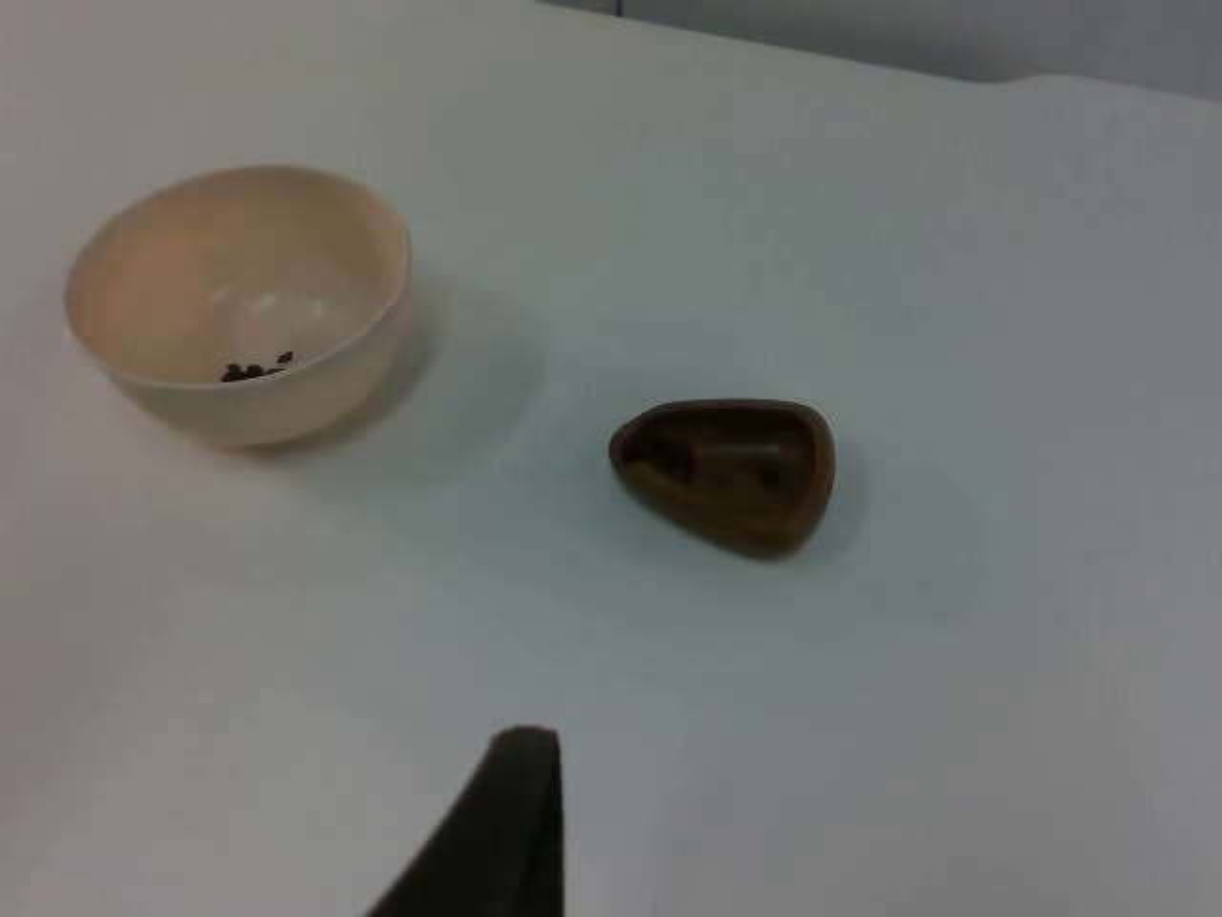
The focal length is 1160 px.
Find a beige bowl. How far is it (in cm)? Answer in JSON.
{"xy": [243, 266], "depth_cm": 55.8}
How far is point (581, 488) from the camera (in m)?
0.501
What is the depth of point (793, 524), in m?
0.455
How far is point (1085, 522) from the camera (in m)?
0.483
